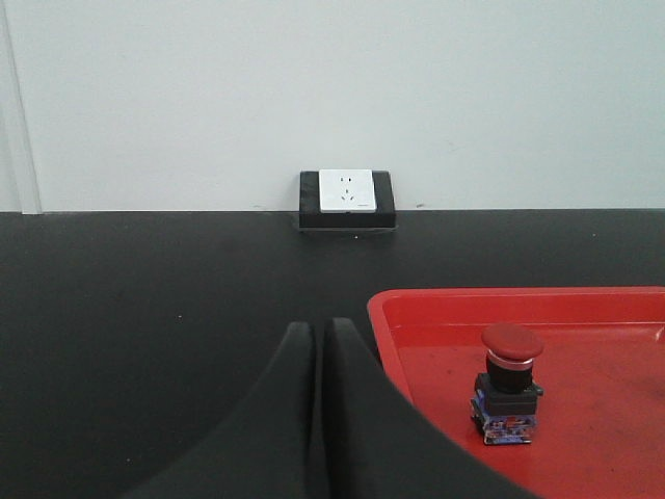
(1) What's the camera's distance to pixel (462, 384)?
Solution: 41.6 cm
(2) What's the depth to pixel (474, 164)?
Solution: 84.9 cm
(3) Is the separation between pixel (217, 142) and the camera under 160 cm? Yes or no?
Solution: Yes
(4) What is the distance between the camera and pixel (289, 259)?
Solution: 67.2 cm
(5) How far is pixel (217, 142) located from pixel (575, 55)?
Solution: 57.1 cm
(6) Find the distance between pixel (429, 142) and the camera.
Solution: 83.6 cm
